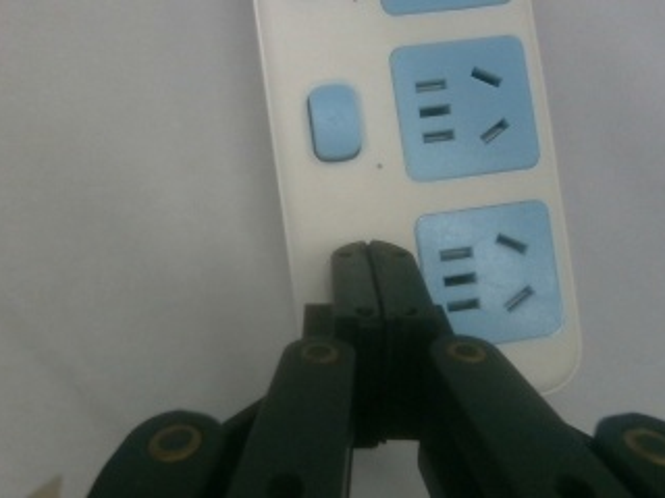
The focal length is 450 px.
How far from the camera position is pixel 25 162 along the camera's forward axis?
131mm

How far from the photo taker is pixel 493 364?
0.224 ft

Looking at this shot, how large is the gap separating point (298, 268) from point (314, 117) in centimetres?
3.6

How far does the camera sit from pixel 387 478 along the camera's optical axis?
0.133m

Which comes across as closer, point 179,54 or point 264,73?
point 264,73

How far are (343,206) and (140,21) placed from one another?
87 millimetres

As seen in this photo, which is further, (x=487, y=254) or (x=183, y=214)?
(x=183, y=214)

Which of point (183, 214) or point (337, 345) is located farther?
point (183, 214)

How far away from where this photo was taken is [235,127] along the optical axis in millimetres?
136

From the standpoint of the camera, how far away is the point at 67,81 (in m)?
0.132

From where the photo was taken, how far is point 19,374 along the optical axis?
13.0cm

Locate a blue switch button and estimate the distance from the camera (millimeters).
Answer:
(335, 123), 108 millimeters

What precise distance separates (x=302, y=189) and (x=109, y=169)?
0.064 metres

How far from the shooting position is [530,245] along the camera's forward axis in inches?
4.38

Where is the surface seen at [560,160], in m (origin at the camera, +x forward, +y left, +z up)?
(0.143, -0.072, 0.028)

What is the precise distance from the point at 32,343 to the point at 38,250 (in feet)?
0.090

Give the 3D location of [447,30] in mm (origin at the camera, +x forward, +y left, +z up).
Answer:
(111, -28, 54)

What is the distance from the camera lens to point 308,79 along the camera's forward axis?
10.9 centimetres
